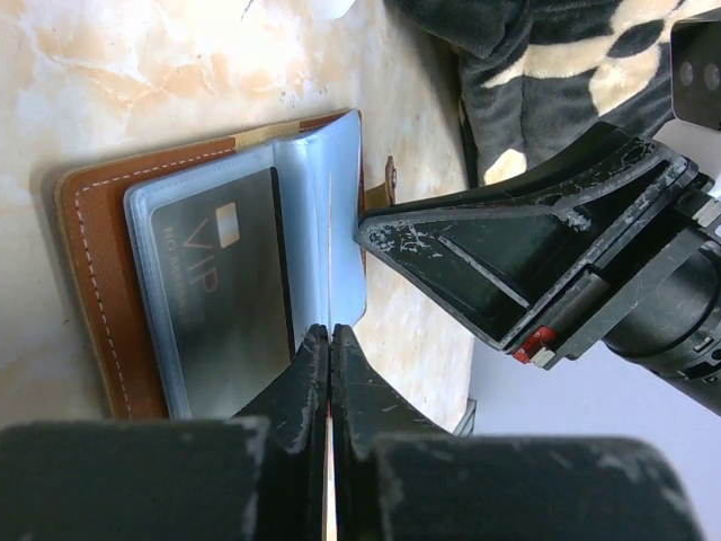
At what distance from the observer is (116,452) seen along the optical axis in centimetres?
3.1

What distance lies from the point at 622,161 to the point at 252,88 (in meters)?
0.14

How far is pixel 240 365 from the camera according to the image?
0.481 feet

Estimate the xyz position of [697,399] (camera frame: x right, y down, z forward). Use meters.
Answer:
(0.158, 0.061, 0.237)

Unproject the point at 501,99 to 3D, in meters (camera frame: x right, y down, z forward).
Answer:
(0.098, -0.120, 0.347)

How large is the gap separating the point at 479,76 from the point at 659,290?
17.1 centimetres

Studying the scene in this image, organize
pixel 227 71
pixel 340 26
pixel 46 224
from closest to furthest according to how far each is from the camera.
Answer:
pixel 46 224
pixel 227 71
pixel 340 26

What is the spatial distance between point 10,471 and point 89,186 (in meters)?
0.08

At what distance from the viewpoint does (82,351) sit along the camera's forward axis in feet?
0.34

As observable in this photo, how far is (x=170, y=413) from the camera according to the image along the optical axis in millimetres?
123

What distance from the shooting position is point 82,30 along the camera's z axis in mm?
96

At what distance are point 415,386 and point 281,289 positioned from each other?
265 mm

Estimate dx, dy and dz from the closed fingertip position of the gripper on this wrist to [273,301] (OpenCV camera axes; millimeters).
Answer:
(-20, -9, 12)

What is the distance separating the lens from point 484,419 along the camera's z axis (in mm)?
792

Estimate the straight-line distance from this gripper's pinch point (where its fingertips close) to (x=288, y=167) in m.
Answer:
0.06

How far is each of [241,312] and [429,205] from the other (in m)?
0.10

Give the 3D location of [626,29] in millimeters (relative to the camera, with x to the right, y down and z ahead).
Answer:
(156, -141, 294)

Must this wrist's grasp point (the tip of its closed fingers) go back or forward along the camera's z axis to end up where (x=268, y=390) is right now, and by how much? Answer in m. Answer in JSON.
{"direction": "back", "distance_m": 0.058}

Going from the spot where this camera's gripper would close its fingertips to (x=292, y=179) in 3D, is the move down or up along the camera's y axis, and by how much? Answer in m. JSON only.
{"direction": "up", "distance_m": 0.049}

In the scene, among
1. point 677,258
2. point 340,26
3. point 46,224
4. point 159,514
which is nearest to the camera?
point 159,514

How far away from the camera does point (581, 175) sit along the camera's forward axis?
200mm

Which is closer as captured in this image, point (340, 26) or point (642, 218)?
point (642, 218)

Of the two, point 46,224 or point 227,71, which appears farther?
point 227,71

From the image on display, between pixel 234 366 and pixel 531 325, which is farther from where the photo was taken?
pixel 531 325

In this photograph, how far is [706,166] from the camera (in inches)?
7.64

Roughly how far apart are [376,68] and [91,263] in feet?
0.64

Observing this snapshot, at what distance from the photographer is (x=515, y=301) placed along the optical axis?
0.705ft
